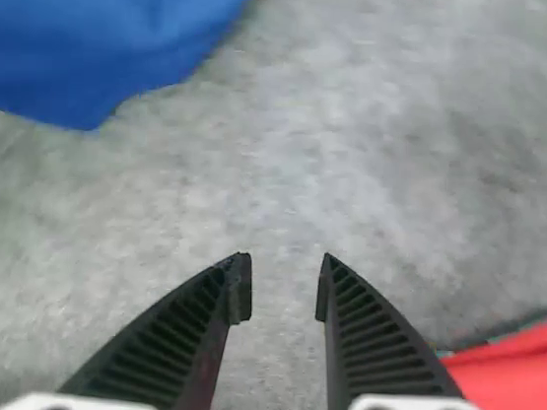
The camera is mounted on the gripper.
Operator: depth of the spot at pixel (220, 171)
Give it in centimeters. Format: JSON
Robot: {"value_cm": 24}
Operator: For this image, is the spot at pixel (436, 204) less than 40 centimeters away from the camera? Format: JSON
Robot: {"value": true}
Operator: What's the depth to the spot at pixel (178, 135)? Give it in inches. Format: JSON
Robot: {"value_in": 9}
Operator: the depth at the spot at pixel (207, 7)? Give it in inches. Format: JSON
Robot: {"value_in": 8}
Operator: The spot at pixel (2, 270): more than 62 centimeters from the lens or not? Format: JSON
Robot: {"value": false}
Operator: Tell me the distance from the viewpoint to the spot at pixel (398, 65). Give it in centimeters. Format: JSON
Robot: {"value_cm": 23}
